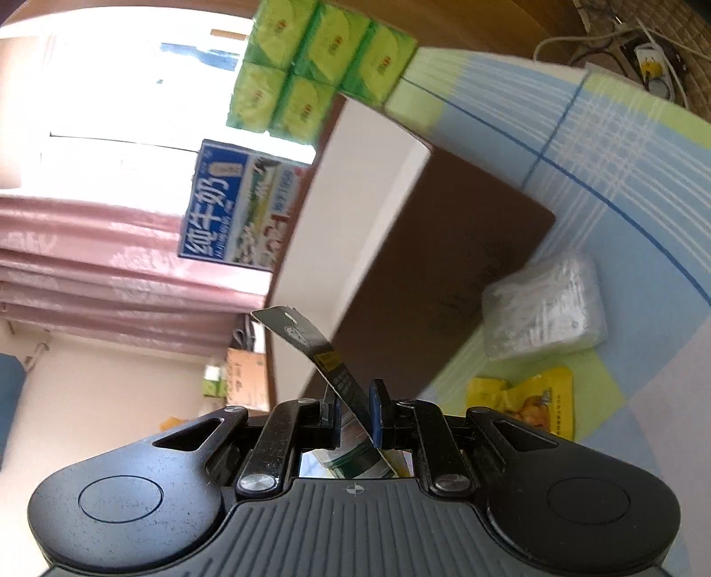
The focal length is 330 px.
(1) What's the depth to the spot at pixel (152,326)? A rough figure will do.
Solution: Around 1.7 metres
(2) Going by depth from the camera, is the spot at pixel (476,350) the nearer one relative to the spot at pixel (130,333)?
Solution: Yep
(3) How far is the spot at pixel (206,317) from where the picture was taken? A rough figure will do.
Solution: Around 1.8 metres
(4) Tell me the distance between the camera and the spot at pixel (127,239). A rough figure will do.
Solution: Around 1.3 metres
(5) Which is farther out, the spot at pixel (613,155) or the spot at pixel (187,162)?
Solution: The spot at pixel (187,162)
